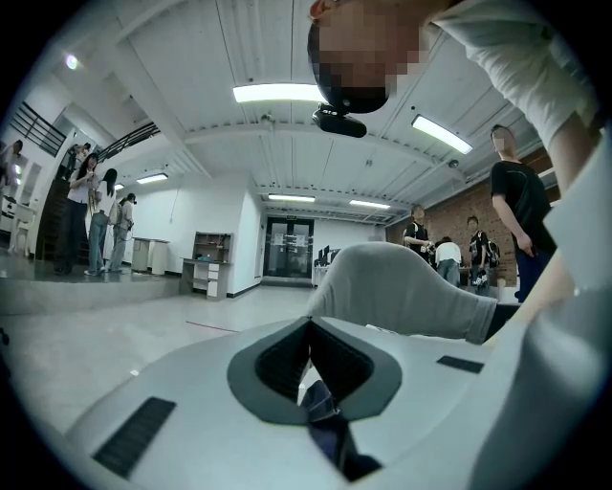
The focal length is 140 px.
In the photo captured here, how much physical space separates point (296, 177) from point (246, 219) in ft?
5.20

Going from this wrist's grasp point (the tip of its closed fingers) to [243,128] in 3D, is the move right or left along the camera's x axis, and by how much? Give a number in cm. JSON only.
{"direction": "left", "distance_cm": 99.0}

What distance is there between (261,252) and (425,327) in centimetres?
427.9

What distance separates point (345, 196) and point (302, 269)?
8.098 feet

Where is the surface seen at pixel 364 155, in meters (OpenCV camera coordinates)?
(1.120, -1.749, 2.413)

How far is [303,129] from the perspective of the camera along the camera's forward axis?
5.946 feet

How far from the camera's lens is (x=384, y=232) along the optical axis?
465.0 cm

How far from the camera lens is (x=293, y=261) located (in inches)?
168.86

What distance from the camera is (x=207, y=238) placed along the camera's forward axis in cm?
265.6

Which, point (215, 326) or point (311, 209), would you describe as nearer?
point (215, 326)

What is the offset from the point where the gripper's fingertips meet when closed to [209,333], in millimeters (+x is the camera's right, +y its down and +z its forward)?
(-975, 823, 1036)

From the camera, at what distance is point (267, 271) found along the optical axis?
164.64 inches

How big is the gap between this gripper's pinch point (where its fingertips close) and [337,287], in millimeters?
217

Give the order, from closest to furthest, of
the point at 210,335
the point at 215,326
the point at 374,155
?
the point at 210,335, the point at 215,326, the point at 374,155

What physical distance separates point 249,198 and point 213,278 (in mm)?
1985

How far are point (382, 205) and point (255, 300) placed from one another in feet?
12.94

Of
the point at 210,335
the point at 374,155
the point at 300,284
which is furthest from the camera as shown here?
the point at 300,284

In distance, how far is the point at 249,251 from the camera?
3.46 m

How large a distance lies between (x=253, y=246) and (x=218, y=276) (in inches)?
64.72

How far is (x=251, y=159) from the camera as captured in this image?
2.67 meters

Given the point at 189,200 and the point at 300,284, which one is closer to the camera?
the point at 189,200

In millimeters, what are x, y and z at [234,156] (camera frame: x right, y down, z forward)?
(-1497, -1858, 2531)

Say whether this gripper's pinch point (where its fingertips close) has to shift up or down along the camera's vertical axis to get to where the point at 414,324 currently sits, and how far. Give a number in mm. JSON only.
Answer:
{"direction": "down", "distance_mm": 155}

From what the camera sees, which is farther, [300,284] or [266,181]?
[300,284]

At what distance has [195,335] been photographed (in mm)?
1038

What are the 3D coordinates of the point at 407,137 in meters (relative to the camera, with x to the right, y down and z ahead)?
(1.677, -1.806, 1.762)

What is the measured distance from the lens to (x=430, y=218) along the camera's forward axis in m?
3.25
